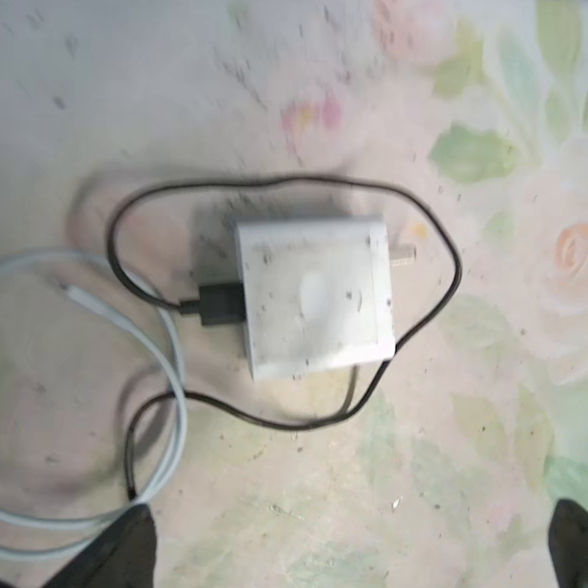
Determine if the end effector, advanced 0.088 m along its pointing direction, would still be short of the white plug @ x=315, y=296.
no
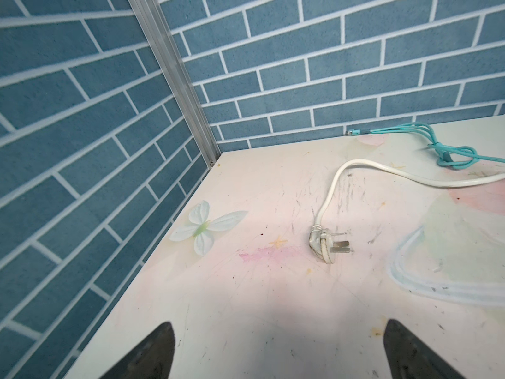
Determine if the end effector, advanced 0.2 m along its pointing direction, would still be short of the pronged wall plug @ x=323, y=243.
no
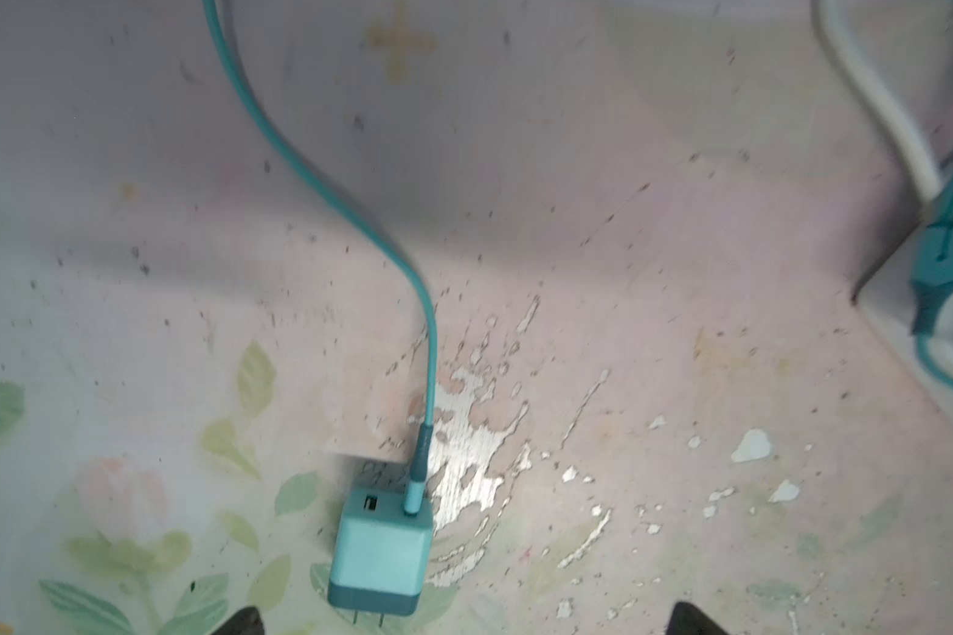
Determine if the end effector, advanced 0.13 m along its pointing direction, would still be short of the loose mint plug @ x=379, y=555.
no
